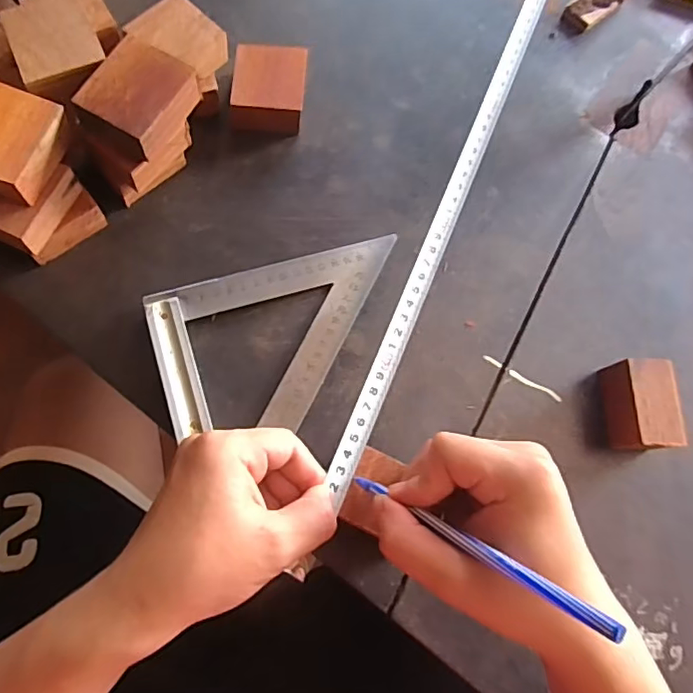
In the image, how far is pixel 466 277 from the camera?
1.403 feet

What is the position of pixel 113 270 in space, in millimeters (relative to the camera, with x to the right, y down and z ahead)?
(-170, -56, 378)

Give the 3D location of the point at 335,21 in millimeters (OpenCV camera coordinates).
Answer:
(-12, -280, 467)

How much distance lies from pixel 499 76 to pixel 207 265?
0.804 ft

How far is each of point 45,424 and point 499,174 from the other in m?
0.493

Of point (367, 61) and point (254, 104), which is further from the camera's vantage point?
point (367, 61)

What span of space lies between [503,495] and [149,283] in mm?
264

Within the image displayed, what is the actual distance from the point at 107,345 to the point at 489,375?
0.885ft

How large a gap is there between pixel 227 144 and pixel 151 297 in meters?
0.145

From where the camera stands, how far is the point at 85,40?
0.337m

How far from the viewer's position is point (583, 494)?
39.6 cm

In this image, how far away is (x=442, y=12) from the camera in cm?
49.1

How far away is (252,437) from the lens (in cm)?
28.4

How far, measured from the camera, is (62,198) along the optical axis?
1.138ft

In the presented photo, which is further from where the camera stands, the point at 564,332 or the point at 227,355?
the point at 564,332

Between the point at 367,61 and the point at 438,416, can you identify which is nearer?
the point at 438,416

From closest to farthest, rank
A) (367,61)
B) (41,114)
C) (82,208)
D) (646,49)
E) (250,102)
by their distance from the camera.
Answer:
(41,114)
(82,208)
(250,102)
(367,61)
(646,49)

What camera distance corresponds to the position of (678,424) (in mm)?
379

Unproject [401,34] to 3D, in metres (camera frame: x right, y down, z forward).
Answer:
(0.045, -0.270, 0.479)

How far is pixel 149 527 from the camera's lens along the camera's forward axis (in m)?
0.264

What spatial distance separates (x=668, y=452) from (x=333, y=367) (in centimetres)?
23.4

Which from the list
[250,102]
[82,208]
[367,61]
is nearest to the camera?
[82,208]

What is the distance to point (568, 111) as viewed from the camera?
0.480 m
